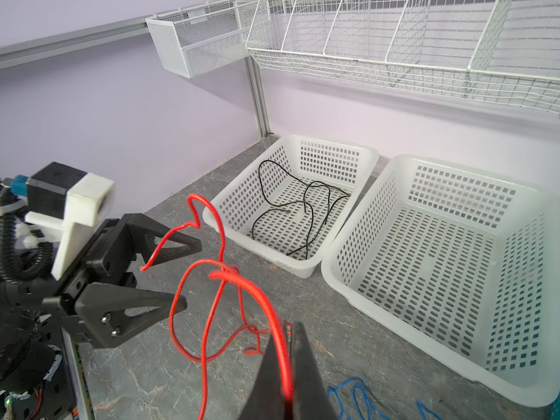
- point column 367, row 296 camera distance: 41.0cm.
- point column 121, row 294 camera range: 21.0cm.
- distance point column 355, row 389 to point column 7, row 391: 49.5cm.
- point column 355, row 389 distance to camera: 33.5cm.
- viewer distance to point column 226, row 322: 43.0cm.
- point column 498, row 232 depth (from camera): 44.2cm.
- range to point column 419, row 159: 48.6cm.
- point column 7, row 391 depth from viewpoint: 35.8cm.
